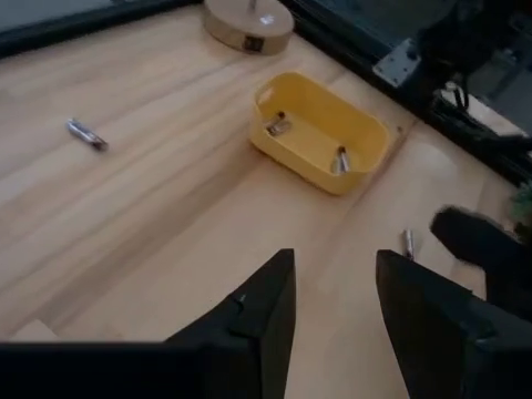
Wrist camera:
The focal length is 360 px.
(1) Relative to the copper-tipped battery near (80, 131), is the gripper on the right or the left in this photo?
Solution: right
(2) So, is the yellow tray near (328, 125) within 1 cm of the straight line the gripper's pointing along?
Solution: no
